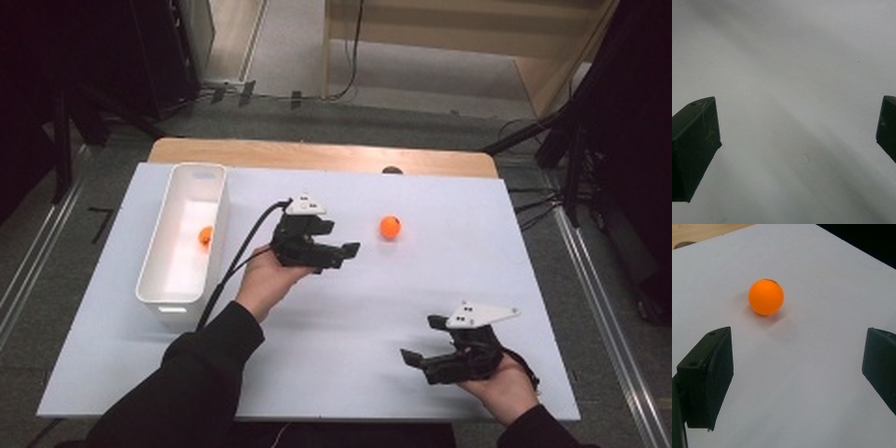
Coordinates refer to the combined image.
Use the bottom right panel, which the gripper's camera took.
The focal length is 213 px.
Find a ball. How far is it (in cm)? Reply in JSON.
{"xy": [765, 296], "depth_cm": 22.8}
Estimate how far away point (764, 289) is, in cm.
22.7
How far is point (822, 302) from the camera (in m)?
0.289
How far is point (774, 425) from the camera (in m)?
0.177
